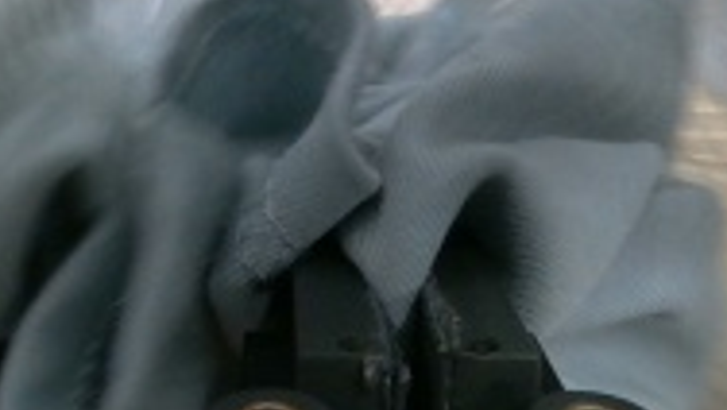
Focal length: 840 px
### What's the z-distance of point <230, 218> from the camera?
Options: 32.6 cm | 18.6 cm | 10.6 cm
10.6 cm

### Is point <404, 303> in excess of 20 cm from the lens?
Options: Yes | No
No

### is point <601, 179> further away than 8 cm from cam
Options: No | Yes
Yes

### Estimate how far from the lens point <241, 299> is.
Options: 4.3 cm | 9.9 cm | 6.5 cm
9.9 cm

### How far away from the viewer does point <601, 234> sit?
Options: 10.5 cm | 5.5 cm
10.5 cm

